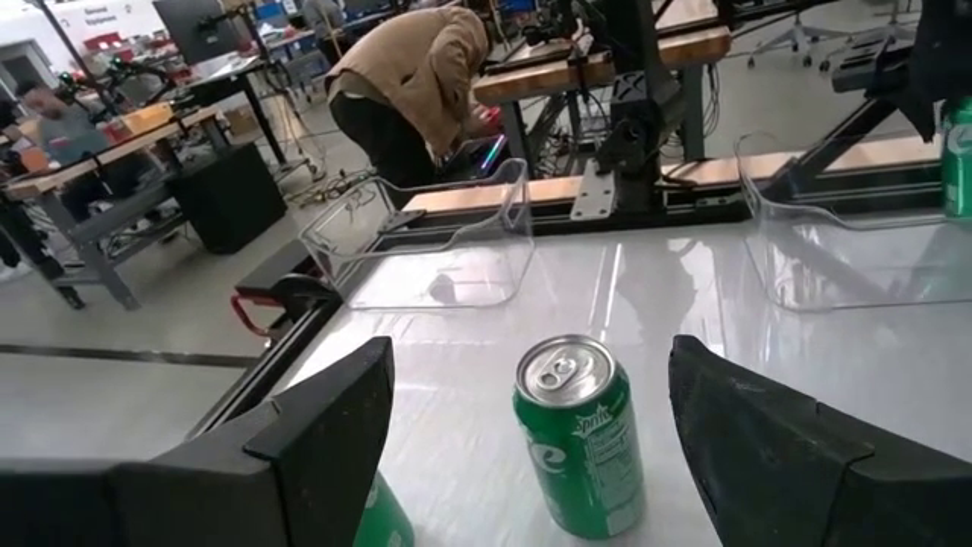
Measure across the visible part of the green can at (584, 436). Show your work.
Physical size ≈ 5.9 cm
Edges: (527, 445), (635, 429)
Size in the image = √((635 − 527)² + (445 − 429)²) = 109 px
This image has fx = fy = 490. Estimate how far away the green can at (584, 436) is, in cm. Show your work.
Depth = focal length × physical size ÷ size in the image = 490 × 5.9 ÷ 109 = 26.5 cm
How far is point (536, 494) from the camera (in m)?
0.35
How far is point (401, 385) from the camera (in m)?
0.49
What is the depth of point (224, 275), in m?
3.39
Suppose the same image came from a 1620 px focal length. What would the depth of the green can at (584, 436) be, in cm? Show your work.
Depth = focal length × physical size ÷ size in the image = 1620 × 5.9 ÷ 109 = 87.7 cm
